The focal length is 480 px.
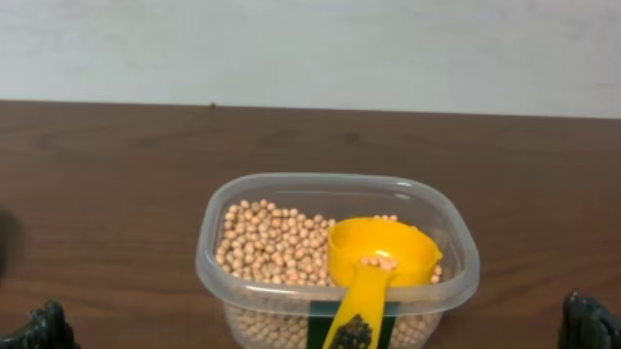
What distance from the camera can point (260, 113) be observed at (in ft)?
1.963

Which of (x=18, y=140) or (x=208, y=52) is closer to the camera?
(x=18, y=140)

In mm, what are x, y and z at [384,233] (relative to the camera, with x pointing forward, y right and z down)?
(307, 47, 38)

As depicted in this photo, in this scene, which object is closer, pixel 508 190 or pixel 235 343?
pixel 235 343

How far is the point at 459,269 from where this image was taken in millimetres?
268

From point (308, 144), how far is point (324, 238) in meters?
0.235

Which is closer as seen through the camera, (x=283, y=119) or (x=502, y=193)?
(x=502, y=193)

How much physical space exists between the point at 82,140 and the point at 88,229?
0.550 feet

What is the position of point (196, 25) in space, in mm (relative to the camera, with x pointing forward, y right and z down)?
(560, -132, -172)

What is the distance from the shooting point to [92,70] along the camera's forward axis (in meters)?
0.575

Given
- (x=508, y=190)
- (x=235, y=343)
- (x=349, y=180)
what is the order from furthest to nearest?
(x=508, y=190), (x=349, y=180), (x=235, y=343)

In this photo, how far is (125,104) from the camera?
1.964ft

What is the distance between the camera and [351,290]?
0.235 metres

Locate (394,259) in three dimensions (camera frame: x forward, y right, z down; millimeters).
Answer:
(302, 53, 53)

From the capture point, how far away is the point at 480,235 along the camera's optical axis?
414 mm

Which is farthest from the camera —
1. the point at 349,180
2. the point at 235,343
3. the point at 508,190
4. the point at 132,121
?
the point at 132,121

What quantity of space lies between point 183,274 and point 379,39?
381 mm

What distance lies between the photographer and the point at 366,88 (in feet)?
2.024

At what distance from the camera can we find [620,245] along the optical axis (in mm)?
419

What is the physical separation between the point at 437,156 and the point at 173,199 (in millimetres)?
288

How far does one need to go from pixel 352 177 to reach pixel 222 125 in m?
0.271

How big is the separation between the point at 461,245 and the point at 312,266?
0.088 meters

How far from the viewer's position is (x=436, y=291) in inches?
9.67
